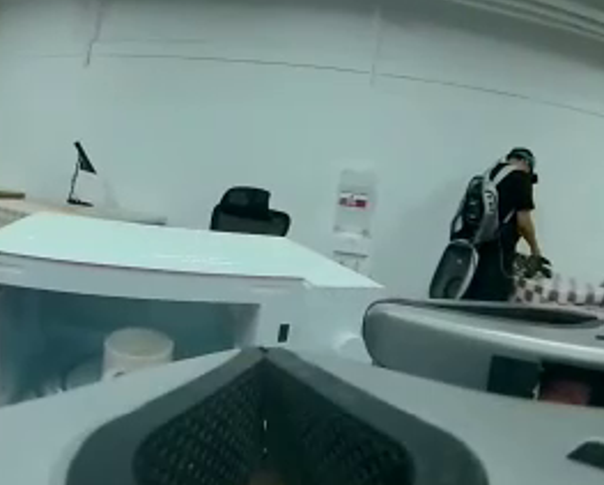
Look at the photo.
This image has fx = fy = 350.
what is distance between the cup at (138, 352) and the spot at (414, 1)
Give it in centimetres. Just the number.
324.4
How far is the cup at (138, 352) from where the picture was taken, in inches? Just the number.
14.7
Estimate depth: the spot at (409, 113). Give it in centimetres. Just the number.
261.4
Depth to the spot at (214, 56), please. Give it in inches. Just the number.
100.8
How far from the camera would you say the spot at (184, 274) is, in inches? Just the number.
13.5
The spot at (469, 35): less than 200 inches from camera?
Yes
